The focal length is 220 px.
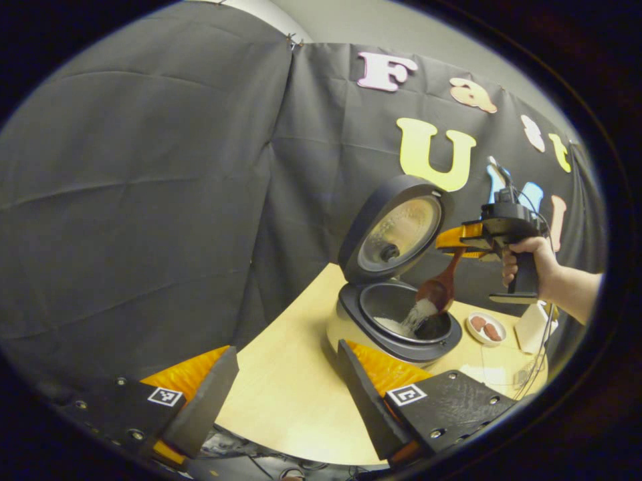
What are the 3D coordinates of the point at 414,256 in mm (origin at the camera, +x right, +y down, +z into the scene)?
(230, 41, 489)

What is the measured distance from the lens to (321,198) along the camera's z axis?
907 millimetres

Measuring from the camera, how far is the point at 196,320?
0.689 m

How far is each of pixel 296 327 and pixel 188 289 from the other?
45.0 centimetres

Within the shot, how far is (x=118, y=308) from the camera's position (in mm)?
403

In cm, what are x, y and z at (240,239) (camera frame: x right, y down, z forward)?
(-32.5, -0.6, 82.1)

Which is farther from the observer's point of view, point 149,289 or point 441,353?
point 149,289

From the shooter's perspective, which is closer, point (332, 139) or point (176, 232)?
point (176, 232)

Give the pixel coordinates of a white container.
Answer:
[530, 326]

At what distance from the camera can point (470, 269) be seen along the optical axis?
2.578 ft

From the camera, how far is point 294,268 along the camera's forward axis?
40.38 inches

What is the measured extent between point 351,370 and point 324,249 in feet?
2.887

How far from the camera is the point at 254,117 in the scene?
2.337 feet

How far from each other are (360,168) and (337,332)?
0.728 metres

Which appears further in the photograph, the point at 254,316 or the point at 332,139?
the point at 254,316

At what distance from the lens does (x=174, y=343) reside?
1.973 ft

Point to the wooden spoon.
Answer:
(439,288)

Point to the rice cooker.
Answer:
[397,335]

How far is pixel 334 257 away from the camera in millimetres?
986

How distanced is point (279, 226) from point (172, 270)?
20.33 inches
